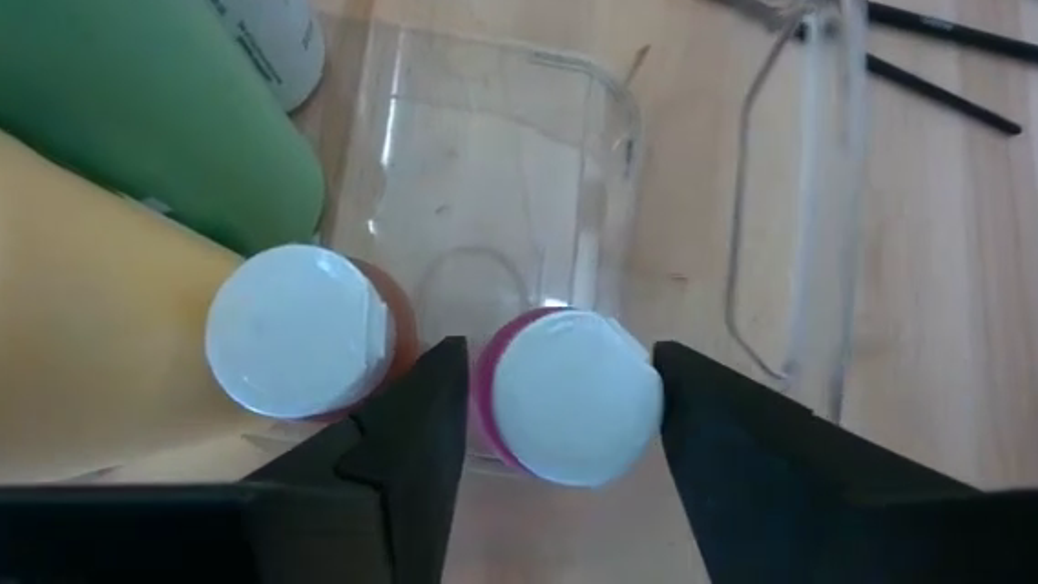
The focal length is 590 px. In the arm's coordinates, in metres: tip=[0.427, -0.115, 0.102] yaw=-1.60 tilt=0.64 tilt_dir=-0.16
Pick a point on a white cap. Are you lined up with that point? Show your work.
White cap: at (570, 391)
Spot straight below the gripper: (563, 364)
Error right in the image ≈ -0.002 m
Error up in the image ≈ -0.006 m
Image right, in the arm's axes = (cos(yaw), sin(yaw)) = (cos(-1.60), sin(-1.60)) = (-0.029, -1.000)
Image up, in the arm's axes = (-sin(yaw), cos(yaw)) = (1.000, -0.029)
Move = error right · image right + error up · image up = -0.002 · (-0.029, -1.000) + (-0.006) · (1.000, -0.029) = (-0.006, 0.002) m
Goal = tip + move = (0.427, -0.115) + (-0.006, 0.002) = (0.421, -0.113) m
Length of the move = √((-0.006)² + 0.002²) = 0.006 m
Lined up (within 0.02 m)? 0.006 < 0.02, so yes
